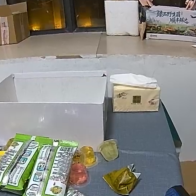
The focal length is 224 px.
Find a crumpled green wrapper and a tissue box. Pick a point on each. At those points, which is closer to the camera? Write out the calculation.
Crumpled green wrapper: at (121, 180), depth ≈ 36.9 cm
Tissue box: at (134, 97), depth ≈ 60.1 cm
Depths: 36.9 < 60.1
Answer: crumpled green wrapper
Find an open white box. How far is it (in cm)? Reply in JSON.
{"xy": [45, 112], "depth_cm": 46.0}
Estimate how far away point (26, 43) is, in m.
1.03
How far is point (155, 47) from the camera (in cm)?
78.6
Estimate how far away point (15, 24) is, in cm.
104.2
